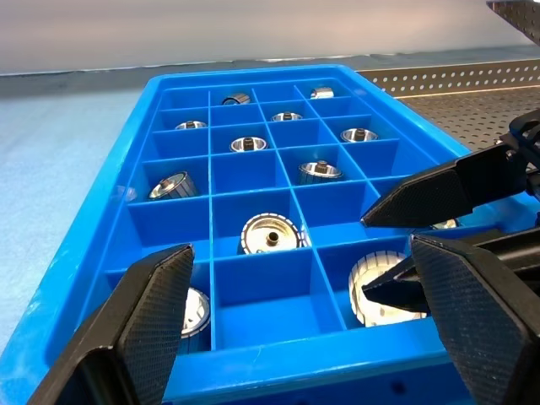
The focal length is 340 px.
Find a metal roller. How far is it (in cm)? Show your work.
Pixel: (179, 186)
Opposite edges: (152, 189), (193, 183)
Size in the image = sqrt((193 - 152)**2 + (189 - 183)**2) = 41 px
Real size ~ 2.9 cm
Depth = focal length * real size / size in the image = 340 * 2.9 / 41 = 24.0 cm
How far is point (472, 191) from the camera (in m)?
0.155
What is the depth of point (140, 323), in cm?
6.7
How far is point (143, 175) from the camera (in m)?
0.240
